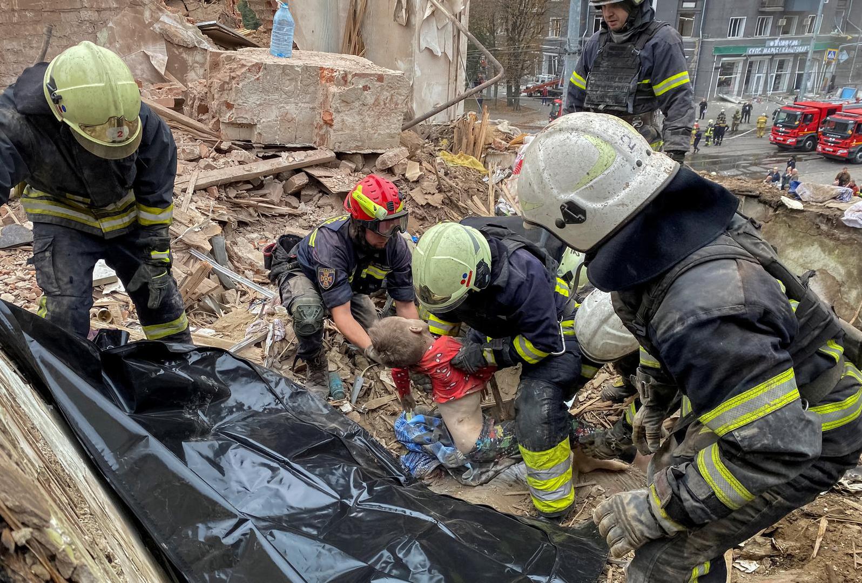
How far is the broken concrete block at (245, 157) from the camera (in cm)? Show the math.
Endpoints: (227, 153), (259, 160)
Physical span ≈ 37.3 cm
Span in the image = √((259 − 227)² + (160 − 153)²) = 33 px
Focal length ≈ 590 px
Depth = focal length × physical span / span in the image = 590 × 37.3 / 33 = 666.9 cm
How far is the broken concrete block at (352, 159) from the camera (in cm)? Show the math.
Endpoints: (341, 154), (362, 168)
Physical span ≈ 30.6 cm
Span in the image = √((362 − 341)² + (168 − 154)²) = 25 px
Depth = focal length × physical span / span in the image = 590 × 30.6 / 25 = 722.2 cm
